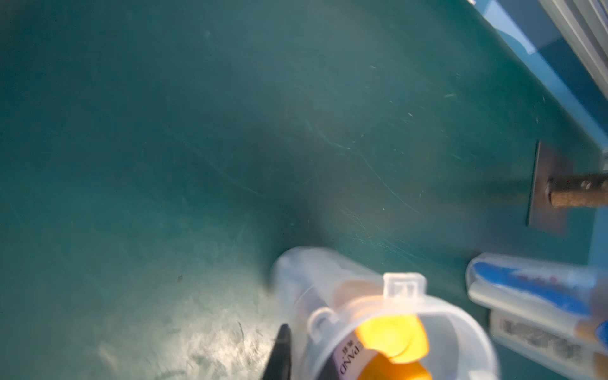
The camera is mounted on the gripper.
Prompt: Point x=288, y=221 — depth, in inches? Answer in JSON.
Response: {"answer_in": 7.9}

Prompt: Compare point x=99, y=126 with point x=291, y=91: which one is closer to the camera? Answer in JSON.
Response: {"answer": "point x=99, y=126"}

Prompt: Is point x=92, y=25 less than 4 inches away from where the picture was taken? Answer in JSON.
Response: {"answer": false}

Prompt: Point x=405, y=77 is further than point x=72, y=353 by how much, in inches? Answer in JSON.
Response: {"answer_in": 4.0}

Prompt: At what distance from the camera does point x=53, y=322 appear, in inches? Answer in JSON.
Response: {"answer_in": 5.5}

Prompt: For the log: distance between point x=72, y=353 and point x=92, y=25, in inches? Answer in JSON.
Response: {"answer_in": 8.2}

